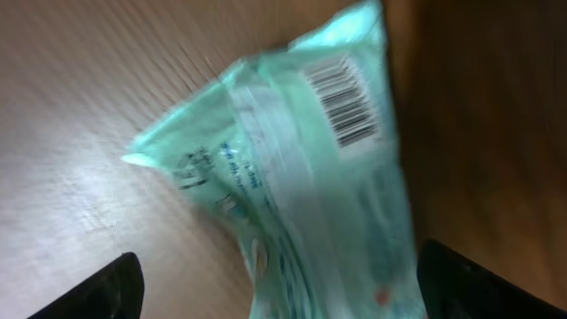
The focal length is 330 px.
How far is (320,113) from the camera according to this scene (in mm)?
112

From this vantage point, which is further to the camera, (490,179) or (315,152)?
(490,179)

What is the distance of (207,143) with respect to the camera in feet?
0.38

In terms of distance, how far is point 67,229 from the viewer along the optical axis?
0.13m

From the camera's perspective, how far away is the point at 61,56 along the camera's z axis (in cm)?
11.5

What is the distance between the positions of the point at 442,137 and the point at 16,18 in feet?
0.54

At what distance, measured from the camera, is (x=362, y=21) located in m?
0.12

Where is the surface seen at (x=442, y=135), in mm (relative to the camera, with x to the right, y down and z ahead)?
(64, -10, 133)

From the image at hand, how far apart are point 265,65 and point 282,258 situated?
2.78 inches

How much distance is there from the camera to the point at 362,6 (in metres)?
0.12

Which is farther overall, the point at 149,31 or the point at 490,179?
the point at 490,179

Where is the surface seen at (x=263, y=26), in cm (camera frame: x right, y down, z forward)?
(-0.7, -4.8, 11.9)

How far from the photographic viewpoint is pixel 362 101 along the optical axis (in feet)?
0.38

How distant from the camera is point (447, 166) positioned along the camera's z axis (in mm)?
137

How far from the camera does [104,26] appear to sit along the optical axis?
0.374 feet

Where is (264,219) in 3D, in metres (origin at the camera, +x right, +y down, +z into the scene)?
(-0.007, 0.022, 0.120)

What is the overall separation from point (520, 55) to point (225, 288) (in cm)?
15.1

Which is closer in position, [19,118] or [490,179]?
[19,118]

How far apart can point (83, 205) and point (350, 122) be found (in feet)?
0.36

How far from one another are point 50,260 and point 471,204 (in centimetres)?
17.8

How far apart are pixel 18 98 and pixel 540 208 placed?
0.707 feet
